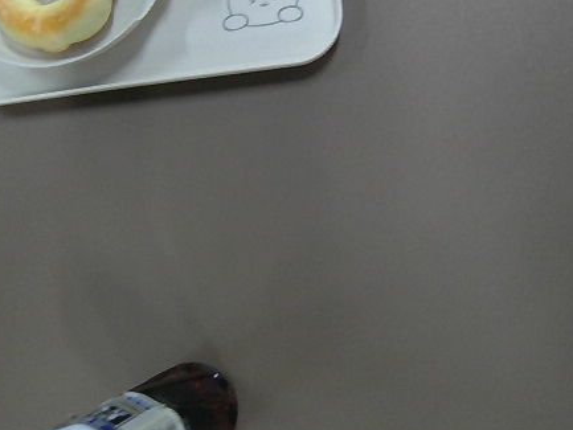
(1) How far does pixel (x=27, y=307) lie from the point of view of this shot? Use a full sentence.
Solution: The estimated depth of pixel (x=27, y=307) from the camera is 46.4 cm.
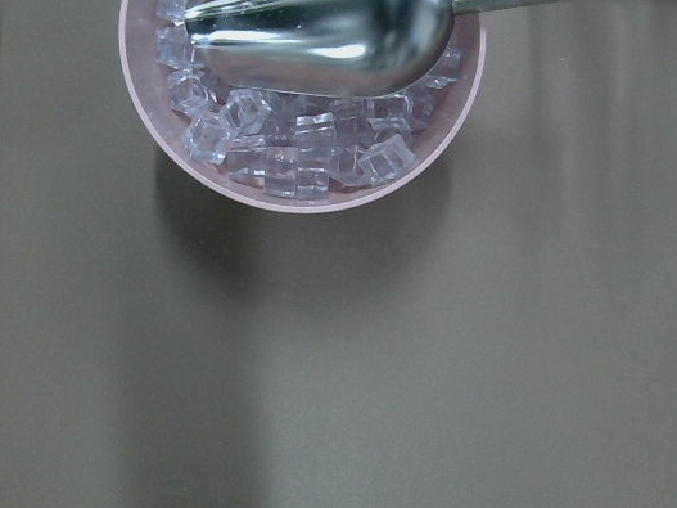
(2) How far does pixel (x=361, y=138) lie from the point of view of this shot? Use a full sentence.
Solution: The estimated depth of pixel (x=361, y=138) from the camera is 35.7 cm.
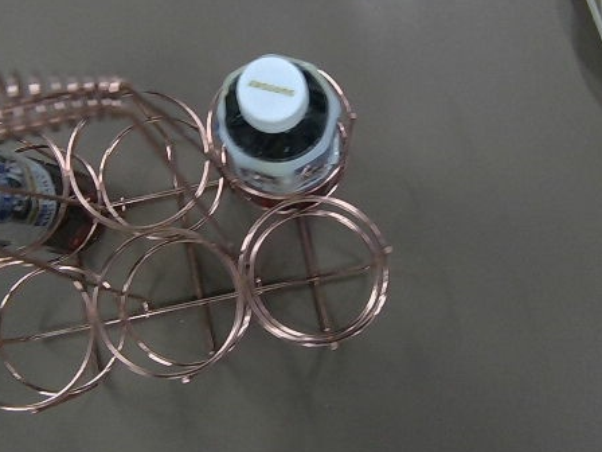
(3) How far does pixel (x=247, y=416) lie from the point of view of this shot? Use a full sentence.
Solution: The estimated depth of pixel (x=247, y=416) from the camera is 46.2 cm.
